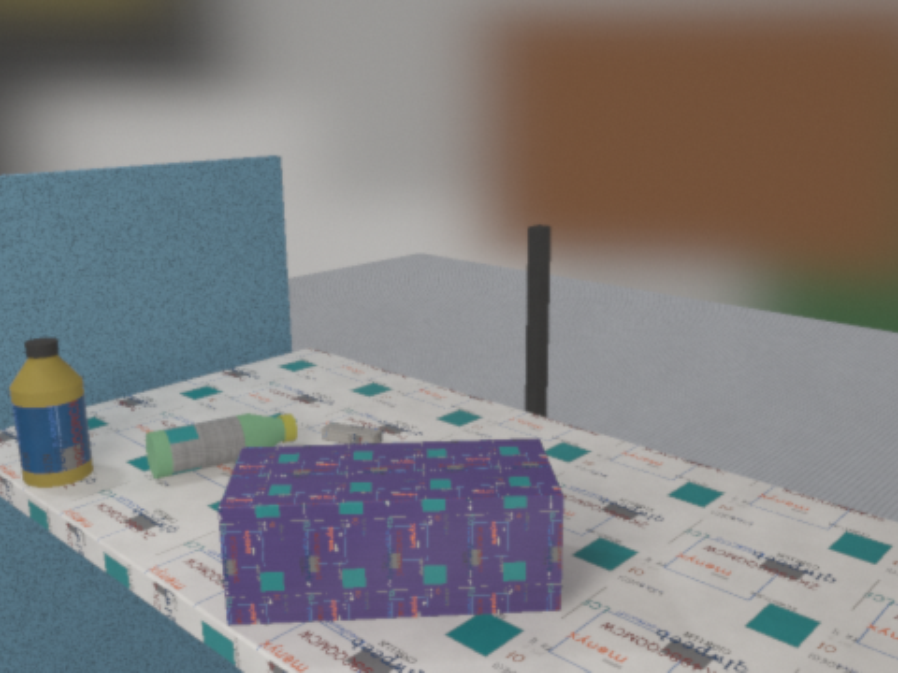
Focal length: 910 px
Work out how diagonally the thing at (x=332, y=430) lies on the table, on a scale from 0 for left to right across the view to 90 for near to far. 23°
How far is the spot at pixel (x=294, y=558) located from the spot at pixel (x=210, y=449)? 0.299 metres
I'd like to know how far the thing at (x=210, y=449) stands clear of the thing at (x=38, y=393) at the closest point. 0.055 metres
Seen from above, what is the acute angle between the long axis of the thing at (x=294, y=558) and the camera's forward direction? 87°
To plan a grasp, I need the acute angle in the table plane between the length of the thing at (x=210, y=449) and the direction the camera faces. 59°
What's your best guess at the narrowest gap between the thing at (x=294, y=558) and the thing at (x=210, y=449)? 0.174 metres
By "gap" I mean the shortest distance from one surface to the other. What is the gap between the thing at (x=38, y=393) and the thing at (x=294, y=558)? 0.249 metres
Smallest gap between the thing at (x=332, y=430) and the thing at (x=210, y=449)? 0.034 metres
